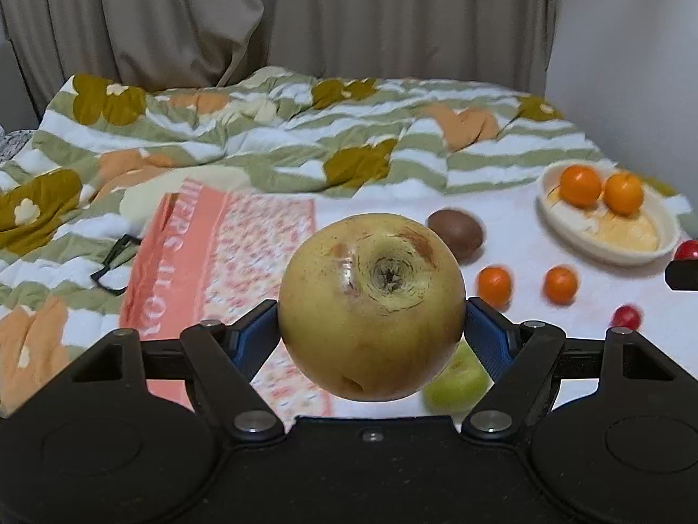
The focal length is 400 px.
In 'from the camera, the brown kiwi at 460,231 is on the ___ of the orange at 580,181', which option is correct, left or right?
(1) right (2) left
(2) left
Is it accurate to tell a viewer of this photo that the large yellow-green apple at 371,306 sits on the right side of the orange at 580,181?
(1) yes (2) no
(2) no
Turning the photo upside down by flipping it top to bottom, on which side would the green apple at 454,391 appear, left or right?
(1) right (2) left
(1) right
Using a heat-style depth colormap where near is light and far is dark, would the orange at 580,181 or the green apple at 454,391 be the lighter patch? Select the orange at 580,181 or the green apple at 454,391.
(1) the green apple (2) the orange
(1) the green apple
